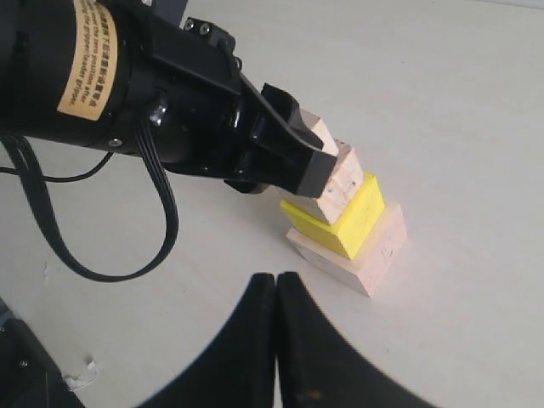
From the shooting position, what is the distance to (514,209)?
0.430 metres

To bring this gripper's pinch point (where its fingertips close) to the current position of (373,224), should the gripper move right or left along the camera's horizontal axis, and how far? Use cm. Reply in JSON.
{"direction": "right", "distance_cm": 9.4}

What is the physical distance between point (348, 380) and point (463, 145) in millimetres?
475

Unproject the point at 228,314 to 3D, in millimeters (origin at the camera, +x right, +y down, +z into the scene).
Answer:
(-49, 147, 490)

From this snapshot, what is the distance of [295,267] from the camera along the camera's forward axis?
48.6 centimetres

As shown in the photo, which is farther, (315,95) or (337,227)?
(315,95)

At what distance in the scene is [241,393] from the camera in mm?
62

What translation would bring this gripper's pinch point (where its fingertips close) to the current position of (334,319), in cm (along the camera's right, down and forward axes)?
(6.6, 10.4, 32.2)

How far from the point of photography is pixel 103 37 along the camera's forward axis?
178mm

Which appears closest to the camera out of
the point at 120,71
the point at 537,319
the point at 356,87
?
the point at 120,71

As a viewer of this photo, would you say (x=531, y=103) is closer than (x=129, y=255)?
Yes

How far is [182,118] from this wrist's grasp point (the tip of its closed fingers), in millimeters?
125

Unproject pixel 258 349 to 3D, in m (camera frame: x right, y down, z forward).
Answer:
(-0.002, 0.030, 0.078)

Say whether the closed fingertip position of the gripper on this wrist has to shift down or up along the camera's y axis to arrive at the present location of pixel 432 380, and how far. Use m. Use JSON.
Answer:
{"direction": "down", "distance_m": 0.141}

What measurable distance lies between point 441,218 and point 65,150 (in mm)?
641

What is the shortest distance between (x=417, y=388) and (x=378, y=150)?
0.266m

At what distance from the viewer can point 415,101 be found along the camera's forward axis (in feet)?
1.769

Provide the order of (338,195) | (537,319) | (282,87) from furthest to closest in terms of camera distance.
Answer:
(282,87) > (537,319) > (338,195)

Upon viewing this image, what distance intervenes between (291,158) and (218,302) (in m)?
0.317

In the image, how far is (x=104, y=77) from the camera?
18.0 centimetres

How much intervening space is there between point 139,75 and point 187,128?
38mm

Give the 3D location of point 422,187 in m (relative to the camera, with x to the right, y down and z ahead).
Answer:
(0.173, 0.000, 0.478)

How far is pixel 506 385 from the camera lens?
0.362 meters

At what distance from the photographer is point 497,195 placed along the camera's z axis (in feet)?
1.452

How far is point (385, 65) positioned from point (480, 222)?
0.853ft

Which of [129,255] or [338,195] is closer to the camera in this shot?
[338,195]

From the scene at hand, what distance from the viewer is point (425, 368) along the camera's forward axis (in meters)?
0.390
